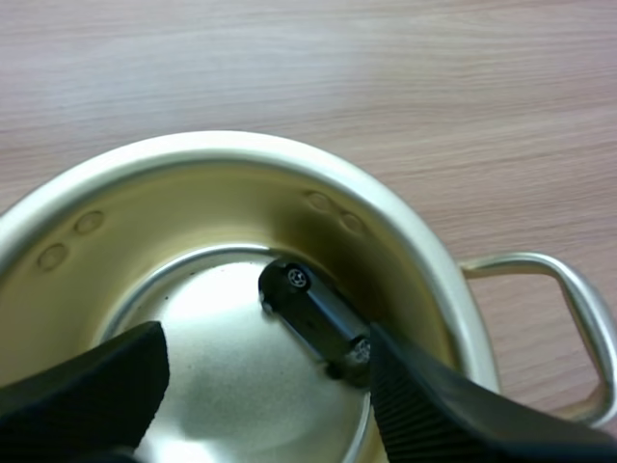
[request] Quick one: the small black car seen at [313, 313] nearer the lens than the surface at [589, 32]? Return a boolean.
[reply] true
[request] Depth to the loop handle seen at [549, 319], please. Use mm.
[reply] 191
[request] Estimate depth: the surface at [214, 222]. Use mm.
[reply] 161
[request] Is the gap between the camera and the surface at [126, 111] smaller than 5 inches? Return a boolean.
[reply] false
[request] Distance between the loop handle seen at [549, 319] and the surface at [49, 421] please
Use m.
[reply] 0.211
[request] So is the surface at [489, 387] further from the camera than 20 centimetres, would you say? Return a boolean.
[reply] false
